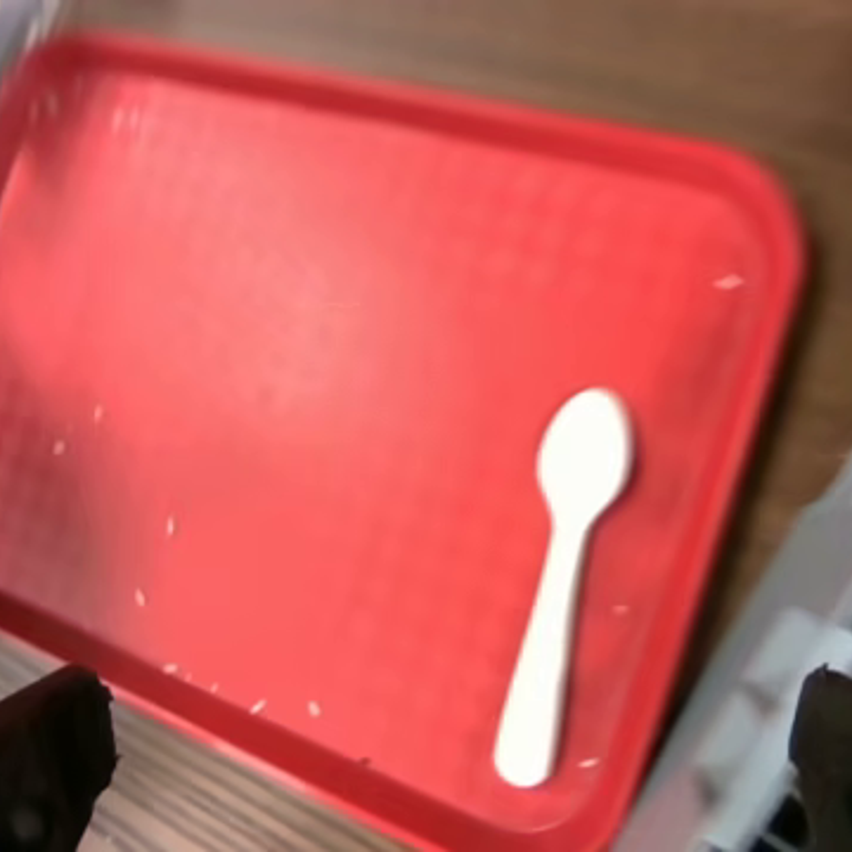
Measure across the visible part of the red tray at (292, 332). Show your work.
Physical size ≈ 29.5 cm
Opposite edges: (214, 736), (426, 93)
Apparent size = sqrt((426 - 214)^2 + (736 - 93)^2) = 677 px
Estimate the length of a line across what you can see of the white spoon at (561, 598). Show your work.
Physical size ≈ 15.8 cm
Opposite edges: (530, 784), (596, 389)
Apparent size = sqrt((596 - 530)^2 + (784 - 389)^2) = 400 px
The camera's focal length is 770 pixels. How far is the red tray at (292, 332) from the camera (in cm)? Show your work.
Depth = focal length * physical size / apparent size = 770 * 29.5 / 677 = 33.6 cm
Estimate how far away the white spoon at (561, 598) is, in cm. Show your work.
Depth = focal length * physical size / apparent size = 770 * 15.8 / 400 = 30.4 cm
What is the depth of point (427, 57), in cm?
35.4
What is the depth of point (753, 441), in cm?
29.7
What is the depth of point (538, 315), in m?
0.325
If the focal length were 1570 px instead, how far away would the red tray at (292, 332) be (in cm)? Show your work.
Depth = focal length * physical size / apparent size = 1570 * 29.5 / 677 = 68.4 cm
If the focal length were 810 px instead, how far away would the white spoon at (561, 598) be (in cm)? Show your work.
Depth = focal length * physical size / apparent size = 810 * 15.8 / 400 = 32.0 cm
